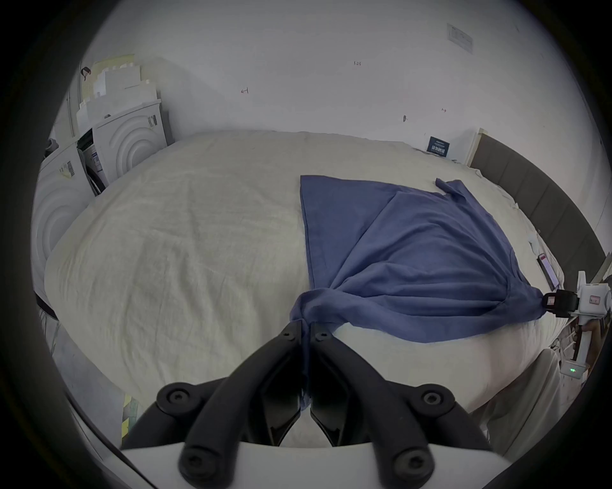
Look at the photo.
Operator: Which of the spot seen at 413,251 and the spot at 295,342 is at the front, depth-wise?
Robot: The spot at 295,342 is nearer.
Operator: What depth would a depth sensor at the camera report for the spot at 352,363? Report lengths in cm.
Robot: Its depth is about 6.5 cm.
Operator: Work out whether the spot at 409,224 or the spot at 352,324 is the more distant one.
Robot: The spot at 409,224 is the farther one.
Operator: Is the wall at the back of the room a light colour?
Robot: Yes, the wall at the back is a light colour.
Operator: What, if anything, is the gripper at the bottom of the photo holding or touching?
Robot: It is gripping a corner of the blue cloth item.
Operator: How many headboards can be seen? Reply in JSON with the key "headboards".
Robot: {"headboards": 1}
